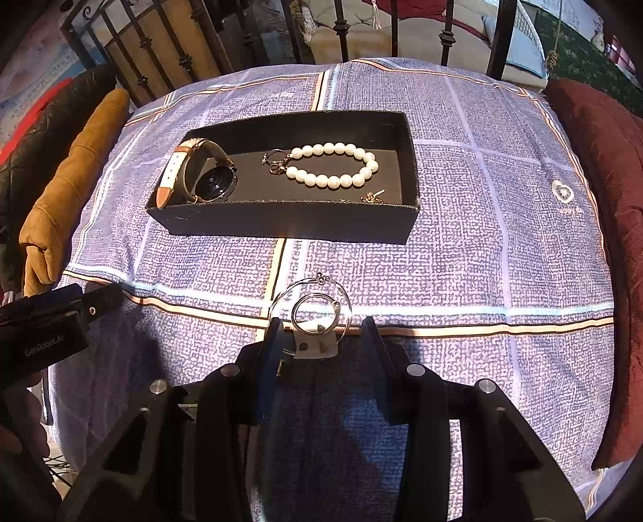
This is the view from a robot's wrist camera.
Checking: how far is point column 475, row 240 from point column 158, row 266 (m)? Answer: 0.253 m or so.
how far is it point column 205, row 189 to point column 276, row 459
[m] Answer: ~0.216 m
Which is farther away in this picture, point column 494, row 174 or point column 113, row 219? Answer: Point column 113, row 219 is further.
